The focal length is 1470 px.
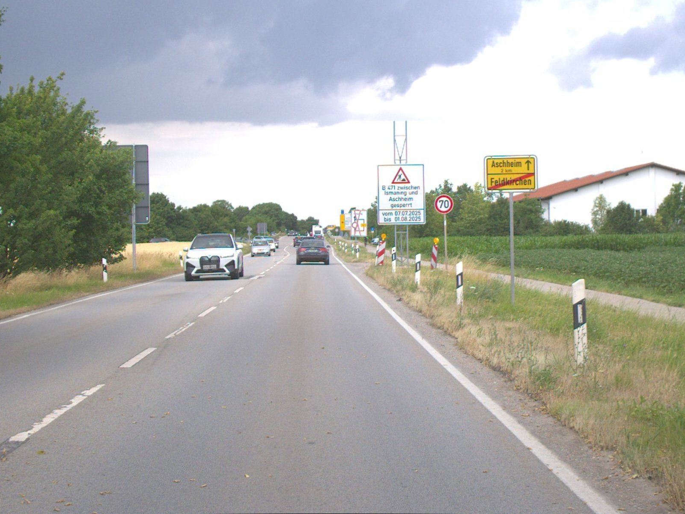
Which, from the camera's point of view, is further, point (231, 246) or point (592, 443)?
point (231, 246)

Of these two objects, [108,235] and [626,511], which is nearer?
[626,511]

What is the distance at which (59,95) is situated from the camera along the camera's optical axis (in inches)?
1751

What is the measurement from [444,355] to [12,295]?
21510 mm

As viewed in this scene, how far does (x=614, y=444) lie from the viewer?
1028 cm

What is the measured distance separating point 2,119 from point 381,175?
2765 centimetres

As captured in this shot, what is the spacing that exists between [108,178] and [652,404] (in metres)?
42.4

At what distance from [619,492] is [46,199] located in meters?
36.5

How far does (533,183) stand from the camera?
27091 mm

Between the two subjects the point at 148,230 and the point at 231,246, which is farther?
the point at 148,230

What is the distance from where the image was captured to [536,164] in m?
27.1

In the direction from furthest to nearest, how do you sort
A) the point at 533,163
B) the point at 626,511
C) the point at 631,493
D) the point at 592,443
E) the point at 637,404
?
the point at 533,163
the point at 637,404
the point at 592,443
the point at 631,493
the point at 626,511

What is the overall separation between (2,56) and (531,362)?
23.9 meters

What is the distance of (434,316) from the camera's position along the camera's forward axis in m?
27.8

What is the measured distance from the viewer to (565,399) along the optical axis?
503 inches

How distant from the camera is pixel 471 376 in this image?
1630cm

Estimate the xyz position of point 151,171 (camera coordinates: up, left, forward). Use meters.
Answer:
(3.80, 8.54, 65.50)

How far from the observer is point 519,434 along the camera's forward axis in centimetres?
1139

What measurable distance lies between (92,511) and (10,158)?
91.3 feet

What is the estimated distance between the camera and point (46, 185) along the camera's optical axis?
43348 millimetres

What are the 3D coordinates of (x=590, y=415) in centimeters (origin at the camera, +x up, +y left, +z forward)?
(-125, -196, 1165)

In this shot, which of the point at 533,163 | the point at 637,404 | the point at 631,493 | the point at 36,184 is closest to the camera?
the point at 631,493

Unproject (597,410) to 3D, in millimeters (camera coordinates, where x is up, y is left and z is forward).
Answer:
(-1250, -2091, 12037)
